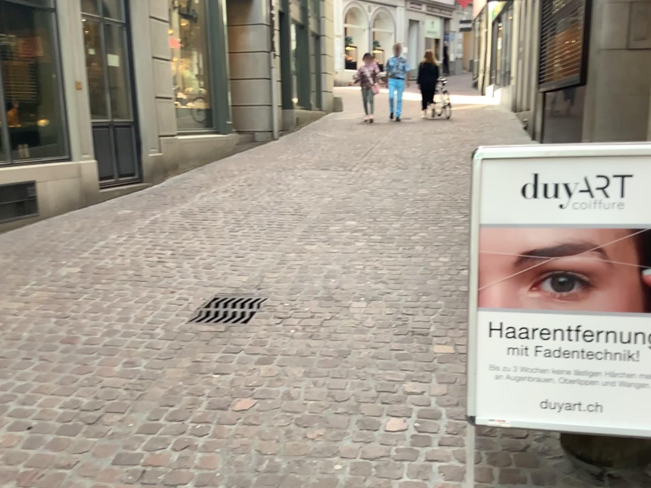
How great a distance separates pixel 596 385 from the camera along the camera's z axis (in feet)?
6.57

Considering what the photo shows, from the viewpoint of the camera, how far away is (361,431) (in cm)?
259

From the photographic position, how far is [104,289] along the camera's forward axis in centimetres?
448

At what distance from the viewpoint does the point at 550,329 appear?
2.02 m

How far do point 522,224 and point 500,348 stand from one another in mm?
397

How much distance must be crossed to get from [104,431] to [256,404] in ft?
2.08

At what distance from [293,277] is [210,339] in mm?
1127

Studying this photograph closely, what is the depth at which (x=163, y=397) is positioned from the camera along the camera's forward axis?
295 cm

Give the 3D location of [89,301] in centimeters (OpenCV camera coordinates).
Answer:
(-152, 37, 424)

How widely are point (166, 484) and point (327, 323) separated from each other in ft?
5.17

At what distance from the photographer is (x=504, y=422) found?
2046 millimetres

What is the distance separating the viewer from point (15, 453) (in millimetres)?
2563

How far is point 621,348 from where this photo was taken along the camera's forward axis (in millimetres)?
1986

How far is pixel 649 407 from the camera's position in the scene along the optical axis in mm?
1970

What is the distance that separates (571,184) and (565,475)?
101cm

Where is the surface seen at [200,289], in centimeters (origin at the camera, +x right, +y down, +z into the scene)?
(-84, 31, 443)

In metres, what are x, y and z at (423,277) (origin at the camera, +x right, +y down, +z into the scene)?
(0.67, 0.23, 4.46)
